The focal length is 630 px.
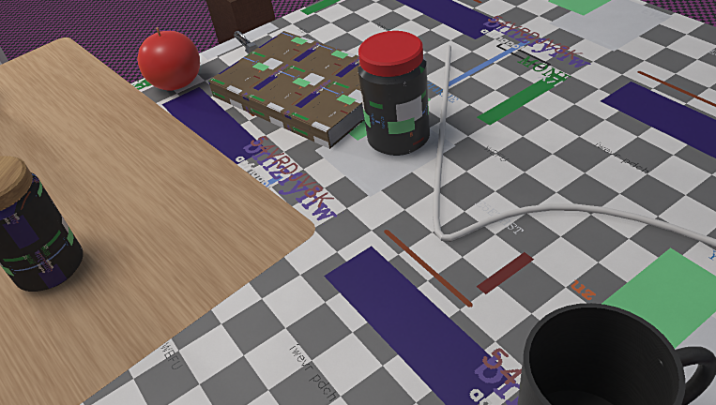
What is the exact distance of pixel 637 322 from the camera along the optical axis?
352 mm

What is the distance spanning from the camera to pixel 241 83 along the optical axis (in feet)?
2.342

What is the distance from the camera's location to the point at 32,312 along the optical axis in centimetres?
53.5

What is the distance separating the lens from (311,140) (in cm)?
66.0

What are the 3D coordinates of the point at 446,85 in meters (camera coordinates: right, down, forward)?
(0.097, -0.129, 0.693)

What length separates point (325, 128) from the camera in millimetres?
635

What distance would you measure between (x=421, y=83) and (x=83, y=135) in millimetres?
398

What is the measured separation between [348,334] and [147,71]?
42.2 centimetres

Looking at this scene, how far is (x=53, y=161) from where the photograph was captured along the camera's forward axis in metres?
0.687

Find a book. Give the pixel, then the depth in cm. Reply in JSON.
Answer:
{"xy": [297, 87], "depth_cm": 69.5}

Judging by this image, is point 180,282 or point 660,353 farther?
point 180,282

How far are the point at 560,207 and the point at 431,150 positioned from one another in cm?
14.3

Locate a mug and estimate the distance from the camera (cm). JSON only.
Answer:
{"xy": [605, 371], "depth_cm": 39.8}

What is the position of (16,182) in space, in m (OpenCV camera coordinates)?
(-0.264, -0.016, 0.487)

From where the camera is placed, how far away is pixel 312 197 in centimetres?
59.8

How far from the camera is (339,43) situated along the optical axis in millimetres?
798

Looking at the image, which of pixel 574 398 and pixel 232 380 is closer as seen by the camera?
pixel 574 398

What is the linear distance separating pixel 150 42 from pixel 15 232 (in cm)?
30.8

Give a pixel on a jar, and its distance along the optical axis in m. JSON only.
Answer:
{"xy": [394, 92], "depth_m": 0.568}
